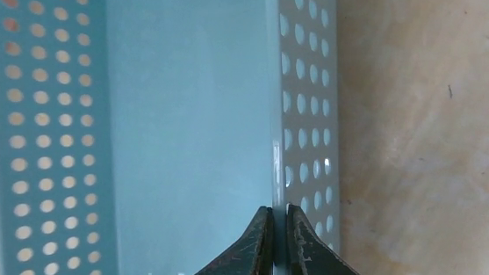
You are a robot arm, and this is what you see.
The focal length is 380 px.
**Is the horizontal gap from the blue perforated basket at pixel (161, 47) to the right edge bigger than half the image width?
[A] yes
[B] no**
A

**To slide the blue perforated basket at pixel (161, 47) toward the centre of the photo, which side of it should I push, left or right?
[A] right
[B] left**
B

